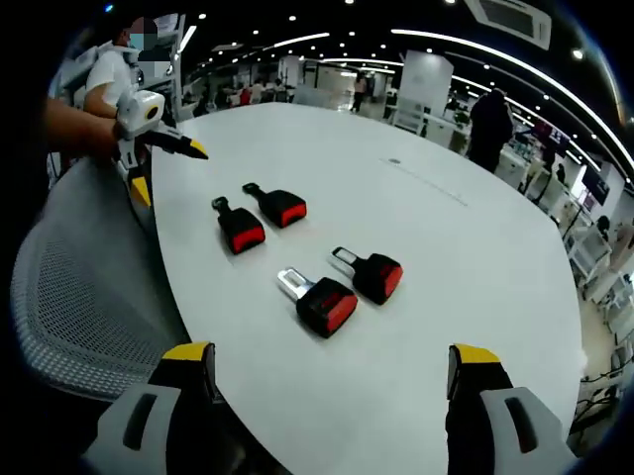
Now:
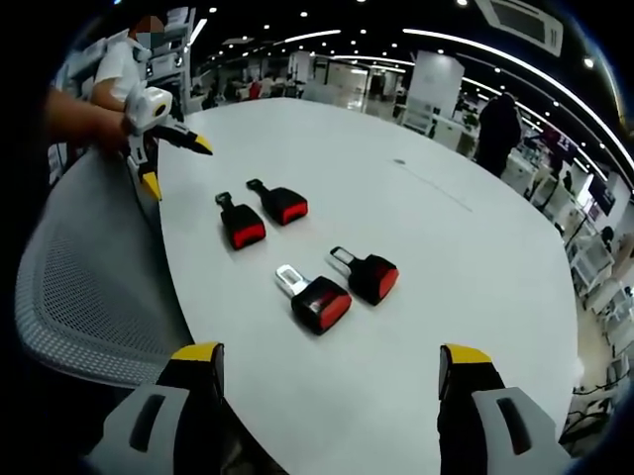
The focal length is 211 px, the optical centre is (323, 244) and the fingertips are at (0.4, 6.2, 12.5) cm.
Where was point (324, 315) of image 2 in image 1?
[330, 317]
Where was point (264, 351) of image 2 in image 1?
[269, 356]
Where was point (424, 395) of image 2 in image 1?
[432, 393]
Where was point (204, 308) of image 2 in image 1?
[205, 315]
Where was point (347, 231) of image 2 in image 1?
[347, 231]
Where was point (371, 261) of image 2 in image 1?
[375, 260]
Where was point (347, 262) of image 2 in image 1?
[350, 262]
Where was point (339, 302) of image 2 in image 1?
[345, 303]
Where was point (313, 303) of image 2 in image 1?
[319, 305]
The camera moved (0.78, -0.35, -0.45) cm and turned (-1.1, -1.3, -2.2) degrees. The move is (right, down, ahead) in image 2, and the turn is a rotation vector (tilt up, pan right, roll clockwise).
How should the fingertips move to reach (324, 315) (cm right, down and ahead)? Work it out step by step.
Match in image 1: (330, 317)
Lens distortion: small
Corrected for the turn = (330, 317) rotated by (1.1, 1.3, 2.2) degrees = (332, 313)
Disparity in x = 332 - 324 = 8 px, too small to triangulate
Estimated depth ~ 19.7 cm
Right of the camera ~ 0.1 cm
Down from the camera ~ 6.9 cm
From the fingertips = (right, down, depth) - fingertips = (0.1, 6.9, 19.7) - (0.4, 6.2, 12.5) = (-0.3, 0.7, 7.2) cm
Would closing now pinch that exact spot? no
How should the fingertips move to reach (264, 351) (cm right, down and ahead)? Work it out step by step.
Match in image 1: (269, 356)
Lens distortion: too large to triangulate
Estimated depth ~ 18.7 cm
Right of the camera ~ -6.0 cm
Down from the camera ~ 10.8 cm
From the fingertips = (right, down, depth) - fingertips = (-6.0, 10.8, 18.7) - (0.4, 6.2, 12.5) = (-6.4, 4.6, 6.2) cm
Would closing now pinch that exact spot? no
